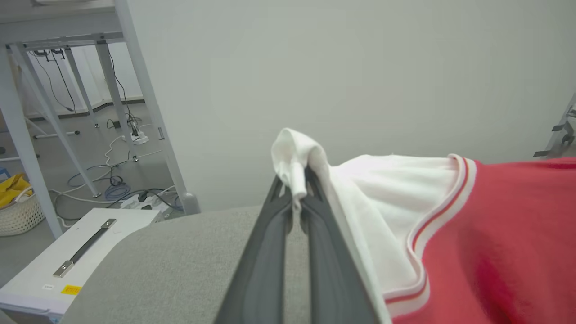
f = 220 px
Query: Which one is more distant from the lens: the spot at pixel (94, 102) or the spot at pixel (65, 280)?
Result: The spot at pixel (94, 102)
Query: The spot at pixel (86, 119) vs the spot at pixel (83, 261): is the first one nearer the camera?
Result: No
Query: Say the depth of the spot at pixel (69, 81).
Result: Approximately 204.7 cm
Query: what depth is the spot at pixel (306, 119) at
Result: Approximately 57.4 cm
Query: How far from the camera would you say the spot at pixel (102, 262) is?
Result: Approximately 35.3 cm
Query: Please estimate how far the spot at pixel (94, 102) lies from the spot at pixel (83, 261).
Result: Approximately 268.1 cm
